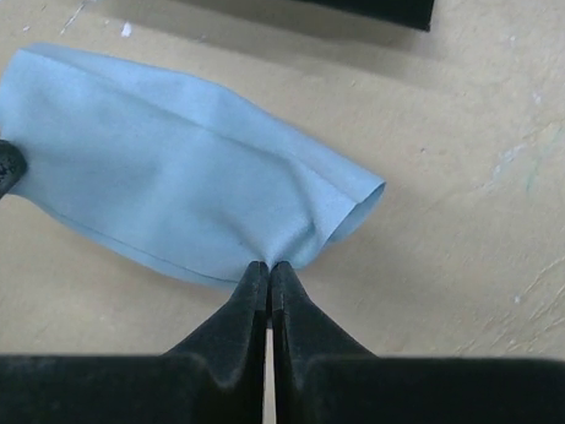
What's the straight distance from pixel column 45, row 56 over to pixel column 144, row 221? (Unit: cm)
around 6.3 centimeters
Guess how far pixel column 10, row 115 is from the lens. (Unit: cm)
around 15.5 centimeters
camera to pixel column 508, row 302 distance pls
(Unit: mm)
around 221 millimeters
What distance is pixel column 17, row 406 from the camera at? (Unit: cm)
around 3.2 centimeters
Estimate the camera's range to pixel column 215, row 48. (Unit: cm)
around 22.8 centimeters
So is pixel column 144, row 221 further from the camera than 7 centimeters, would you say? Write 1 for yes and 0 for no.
1
